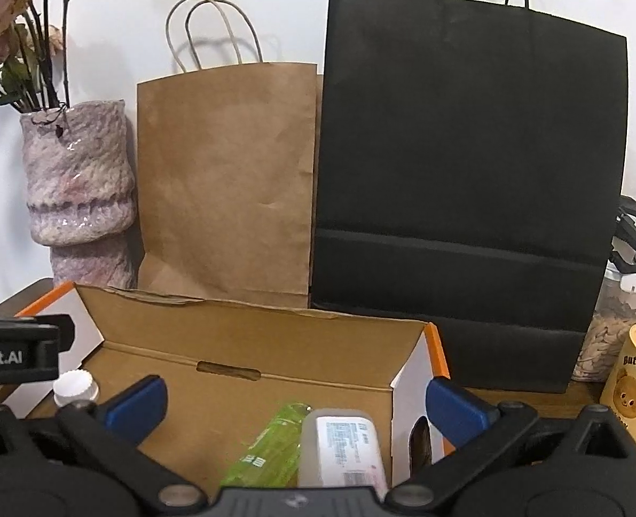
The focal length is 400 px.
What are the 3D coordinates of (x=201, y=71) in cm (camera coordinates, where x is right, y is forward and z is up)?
(-11.0, 34.5, 18.4)

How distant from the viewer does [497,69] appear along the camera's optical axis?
0.250 meters

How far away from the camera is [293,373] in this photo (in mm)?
323

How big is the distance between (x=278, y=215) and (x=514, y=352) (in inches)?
9.59

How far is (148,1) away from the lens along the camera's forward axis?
1.208ft

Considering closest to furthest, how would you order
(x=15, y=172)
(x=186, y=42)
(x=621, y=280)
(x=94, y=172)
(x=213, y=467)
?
(x=213, y=467)
(x=621, y=280)
(x=94, y=172)
(x=186, y=42)
(x=15, y=172)

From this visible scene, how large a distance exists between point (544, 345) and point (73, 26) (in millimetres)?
654

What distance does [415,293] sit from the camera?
313mm

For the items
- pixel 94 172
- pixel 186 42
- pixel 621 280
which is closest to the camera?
pixel 621 280

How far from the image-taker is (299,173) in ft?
1.149

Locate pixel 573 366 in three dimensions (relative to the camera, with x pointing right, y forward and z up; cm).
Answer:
(23.6, 30.0, -9.4)

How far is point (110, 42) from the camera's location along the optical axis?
392mm

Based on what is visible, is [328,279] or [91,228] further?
[91,228]

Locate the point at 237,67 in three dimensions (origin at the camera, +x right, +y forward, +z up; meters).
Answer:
(-0.072, 0.333, 0.178)

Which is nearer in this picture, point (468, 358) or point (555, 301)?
point (555, 301)

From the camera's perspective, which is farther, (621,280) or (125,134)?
(125,134)

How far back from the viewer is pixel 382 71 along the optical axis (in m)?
0.270

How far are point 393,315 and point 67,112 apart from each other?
14.11 inches

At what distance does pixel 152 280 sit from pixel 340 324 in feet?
0.766

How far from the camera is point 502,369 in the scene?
12.39 inches

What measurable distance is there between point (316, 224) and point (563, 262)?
0.205m

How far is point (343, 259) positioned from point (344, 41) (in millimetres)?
171

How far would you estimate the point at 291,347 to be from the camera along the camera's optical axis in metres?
0.315
